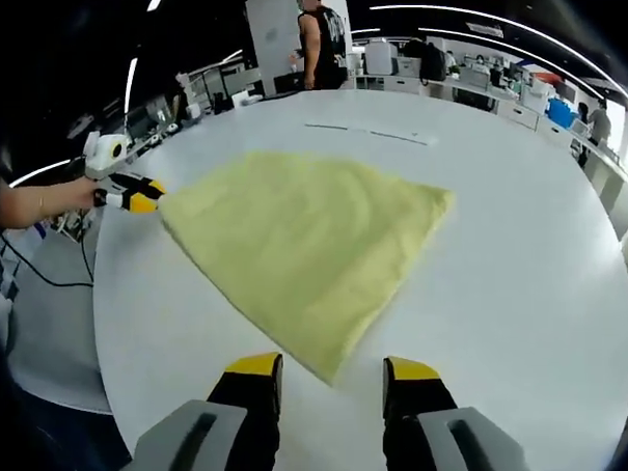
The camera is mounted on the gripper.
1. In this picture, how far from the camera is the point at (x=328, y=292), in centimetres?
15.9 centimetres
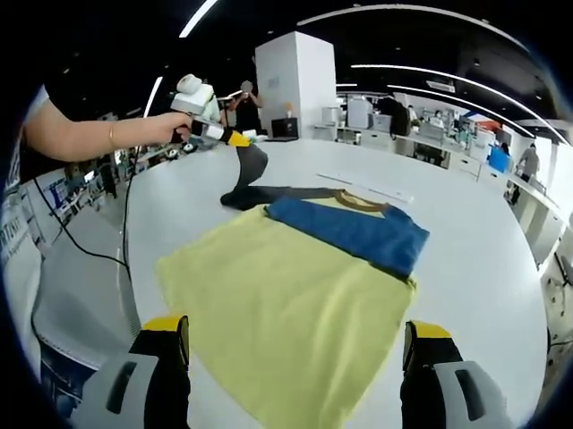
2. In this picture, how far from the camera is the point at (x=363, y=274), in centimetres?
24.7 centimetres
